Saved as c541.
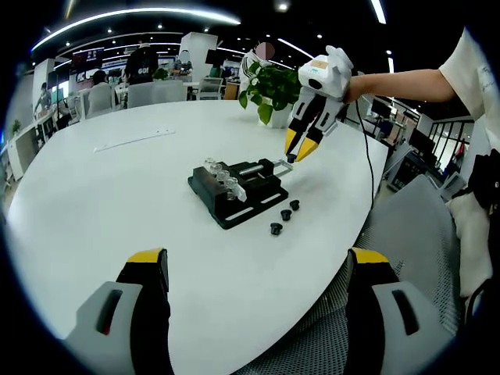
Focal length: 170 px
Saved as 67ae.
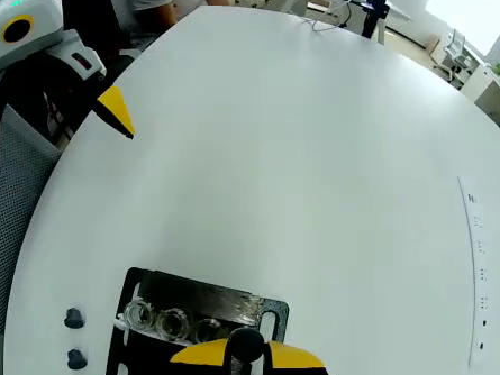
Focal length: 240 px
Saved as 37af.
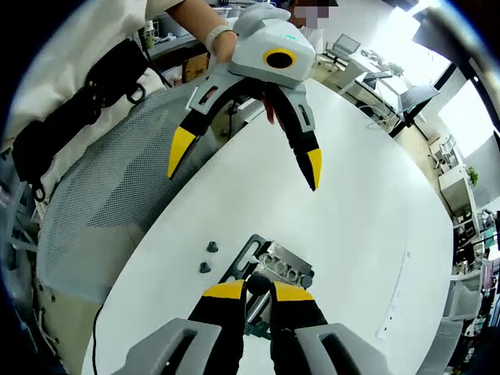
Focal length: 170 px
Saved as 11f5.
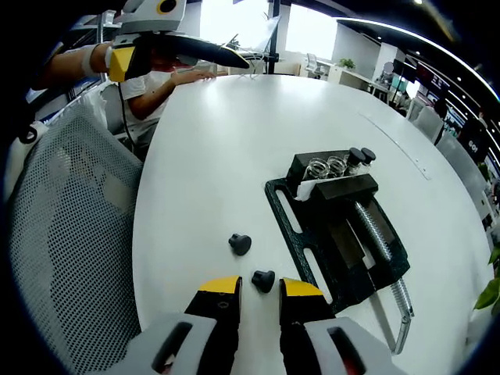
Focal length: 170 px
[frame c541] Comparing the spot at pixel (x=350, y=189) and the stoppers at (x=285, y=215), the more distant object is the spot at pixel (x=350, y=189).
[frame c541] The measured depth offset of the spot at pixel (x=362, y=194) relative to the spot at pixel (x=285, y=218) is 11.8 centimetres.
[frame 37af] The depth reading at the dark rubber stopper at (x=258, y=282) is 11.2 centimetres.
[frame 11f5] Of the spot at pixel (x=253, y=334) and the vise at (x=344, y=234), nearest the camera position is the spot at pixel (x=253, y=334).
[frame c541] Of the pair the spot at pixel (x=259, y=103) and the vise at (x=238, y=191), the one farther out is the spot at pixel (x=259, y=103).
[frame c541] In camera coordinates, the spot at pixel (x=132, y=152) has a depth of 35.4 centimetres.
